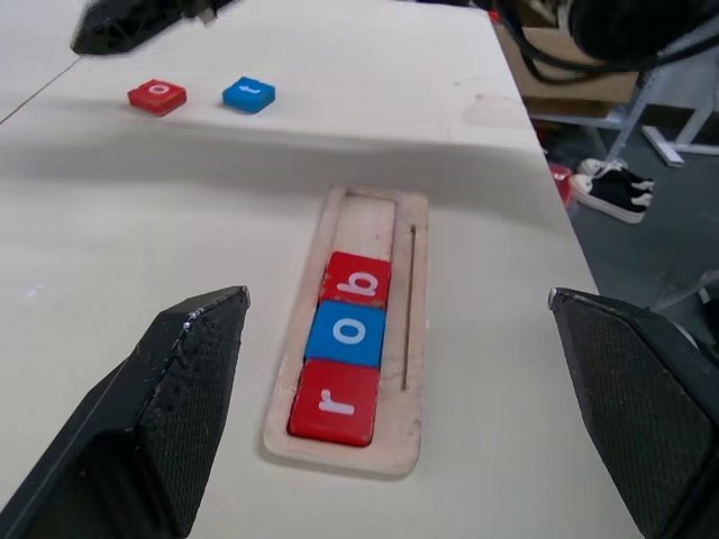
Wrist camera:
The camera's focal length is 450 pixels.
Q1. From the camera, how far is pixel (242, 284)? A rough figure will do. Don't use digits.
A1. twenty-two centimetres

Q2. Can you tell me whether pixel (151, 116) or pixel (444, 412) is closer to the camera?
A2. pixel (444, 412)

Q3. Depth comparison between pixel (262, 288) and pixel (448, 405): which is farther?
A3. pixel (262, 288)

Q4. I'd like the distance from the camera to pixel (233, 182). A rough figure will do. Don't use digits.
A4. twenty-eight centimetres

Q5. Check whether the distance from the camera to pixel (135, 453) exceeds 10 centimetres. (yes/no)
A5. no

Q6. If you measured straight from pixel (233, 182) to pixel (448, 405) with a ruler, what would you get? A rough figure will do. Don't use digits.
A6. nineteen centimetres

